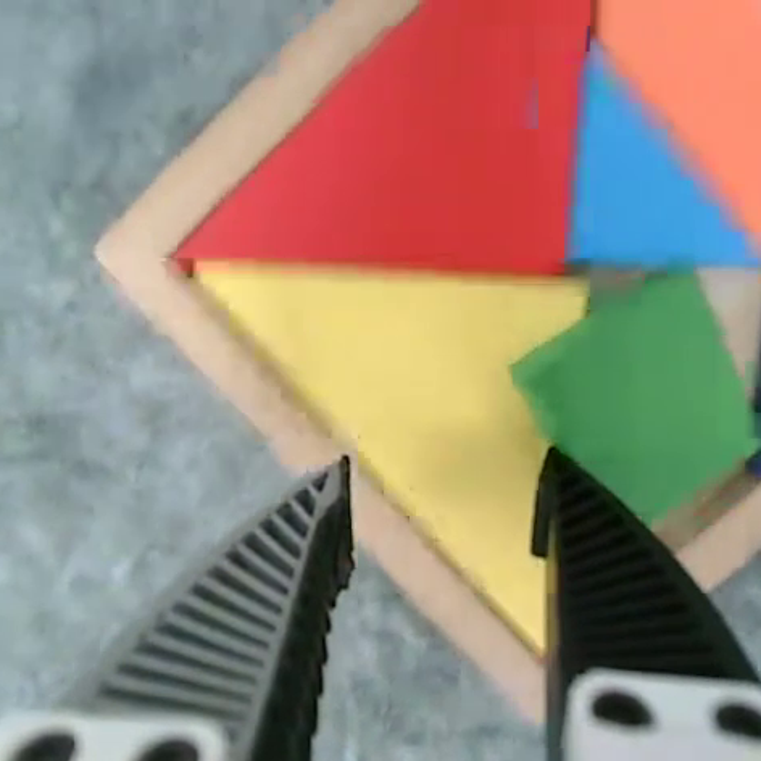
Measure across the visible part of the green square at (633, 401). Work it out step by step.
Real size ~ 3.1 cm
Opposite edges: (563, 450), (724, 340)
Size in the image = sqrt((724 - 563)**2 + (450 - 340)**2) = 195 px
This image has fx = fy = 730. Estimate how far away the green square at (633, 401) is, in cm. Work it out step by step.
Distance from the camera = focal length * real size / size in the image = 730 * 3.1 / 195 = 11.6 cm
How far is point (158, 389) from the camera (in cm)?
13.0
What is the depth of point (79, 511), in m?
0.138
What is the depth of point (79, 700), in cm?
7.8
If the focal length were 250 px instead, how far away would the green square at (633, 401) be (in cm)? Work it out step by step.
Distance from the camera = focal length * real size / size in the image = 250 * 3.1 / 195 = 4.0 cm
